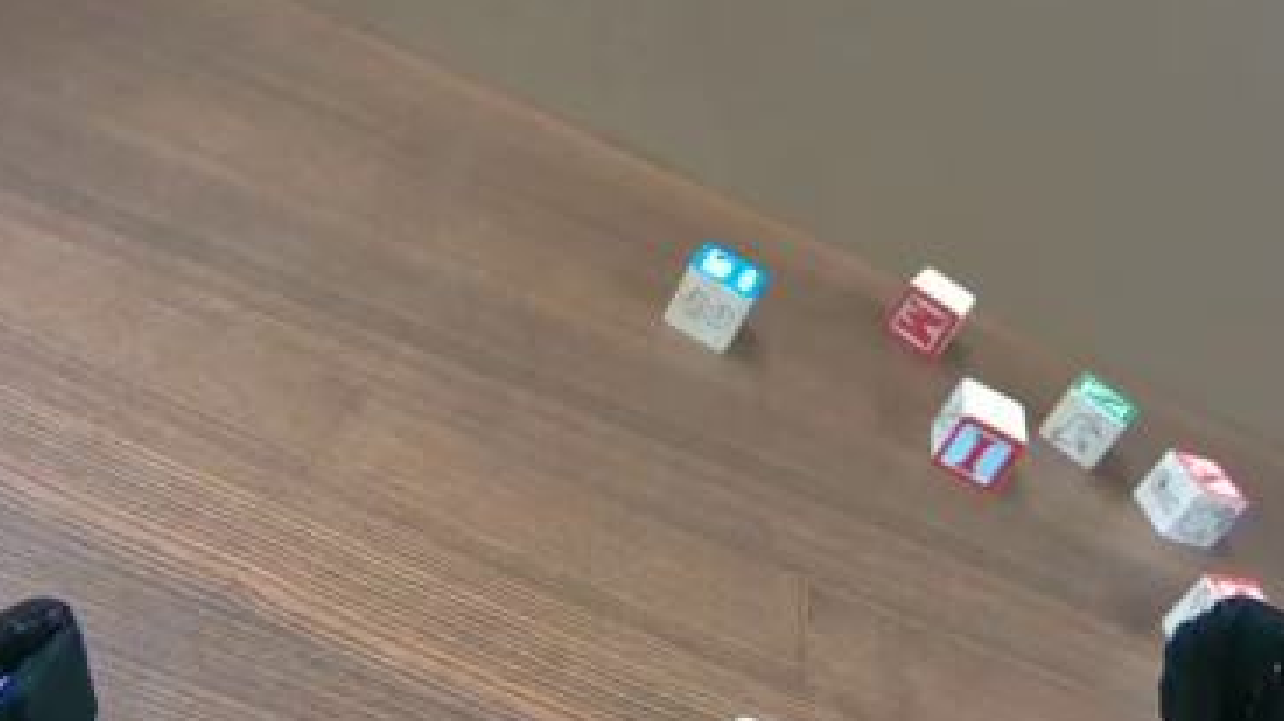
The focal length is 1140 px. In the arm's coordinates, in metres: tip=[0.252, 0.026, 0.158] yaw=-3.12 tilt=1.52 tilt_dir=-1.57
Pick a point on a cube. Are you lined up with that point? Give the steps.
Cube: at (722, 288)
Where the gripper would land if it went straight down: below the image
Gap right in the image ≈ 0.094 m
Gap up in the image ≈ 0.348 m
Image right, in the arm's axes = (cos(yaw), sin(yaw)) = (cos(-3.12), sin(-3.12)) = (-1.000, -0.022)
Image up, in the arm's axes = (-sin(yaw), cos(yaw)) = (0.022, -1.000)
Move = gap right × image right + gap up × image up = 0.094 × (-1.000, -0.022) + 0.348 × (0.022, -1.000) = (-0.086, -0.350) m
New position = tip + move = (0.252, 0.026) + (-0.086, -0.350) = (0.166, -0.324) m
Length of the move = √((-0.086)² + (-0.350)²) = 0.360 m
Lined up (within 0.02 m)? 0.360 ≥ 0.02, so no
